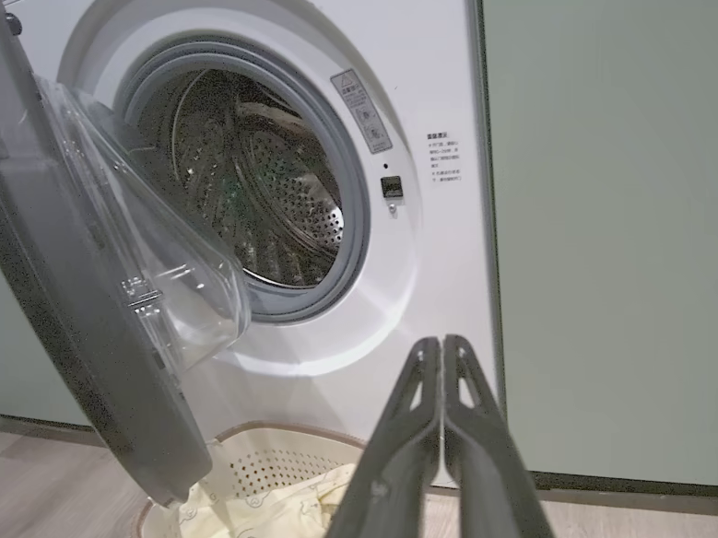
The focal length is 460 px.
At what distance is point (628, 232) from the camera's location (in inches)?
15.32

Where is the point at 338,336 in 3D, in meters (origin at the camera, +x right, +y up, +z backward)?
(-0.026, -0.089, -0.597)

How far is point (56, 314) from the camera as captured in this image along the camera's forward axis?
0.267 metres

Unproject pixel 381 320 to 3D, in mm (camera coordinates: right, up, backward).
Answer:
(27, -63, -557)

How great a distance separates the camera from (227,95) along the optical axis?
622mm

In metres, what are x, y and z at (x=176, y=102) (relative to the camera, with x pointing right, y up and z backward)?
(-0.215, 0.198, -0.592)

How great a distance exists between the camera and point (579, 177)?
38.6cm

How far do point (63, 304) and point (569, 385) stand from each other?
0.465 meters

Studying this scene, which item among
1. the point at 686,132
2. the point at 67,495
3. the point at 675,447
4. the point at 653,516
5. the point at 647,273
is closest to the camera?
the point at 686,132

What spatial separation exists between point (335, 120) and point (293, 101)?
43mm

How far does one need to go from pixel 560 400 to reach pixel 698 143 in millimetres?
311

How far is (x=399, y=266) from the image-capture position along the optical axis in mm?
515

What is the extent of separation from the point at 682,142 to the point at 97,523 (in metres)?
0.991

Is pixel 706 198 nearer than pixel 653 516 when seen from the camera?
Yes

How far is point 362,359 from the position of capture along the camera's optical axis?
1.890 ft

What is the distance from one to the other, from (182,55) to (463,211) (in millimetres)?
330

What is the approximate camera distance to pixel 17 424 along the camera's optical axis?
1178 millimetres

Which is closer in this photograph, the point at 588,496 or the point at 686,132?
the point at 686,132

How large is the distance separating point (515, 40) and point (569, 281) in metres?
0.228

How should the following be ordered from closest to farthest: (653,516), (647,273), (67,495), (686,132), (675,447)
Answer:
(686,132) → (647,273) → (675,447) → (653,516) → (67,495)

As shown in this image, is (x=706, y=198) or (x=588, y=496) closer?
(x=706, y=198)

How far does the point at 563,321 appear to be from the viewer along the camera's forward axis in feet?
1.477

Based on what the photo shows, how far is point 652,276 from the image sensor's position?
39.7 cm
